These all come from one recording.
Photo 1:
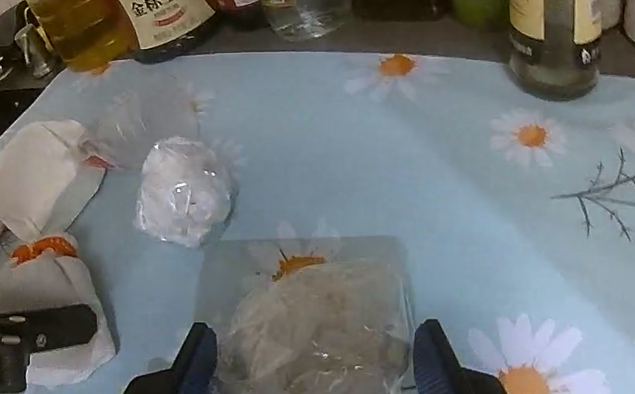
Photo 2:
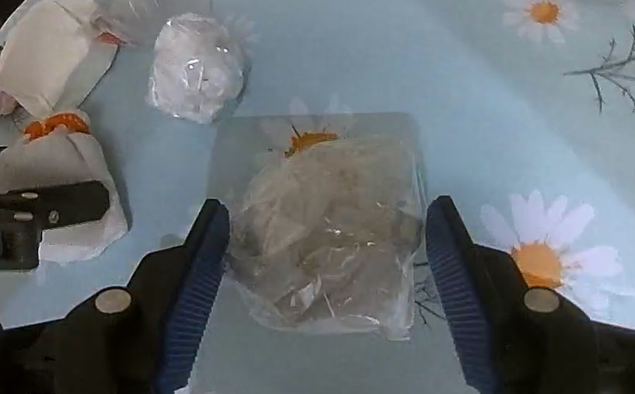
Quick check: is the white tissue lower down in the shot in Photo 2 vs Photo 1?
No.
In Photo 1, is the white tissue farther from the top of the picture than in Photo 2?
Yes.
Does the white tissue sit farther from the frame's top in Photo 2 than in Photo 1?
No.
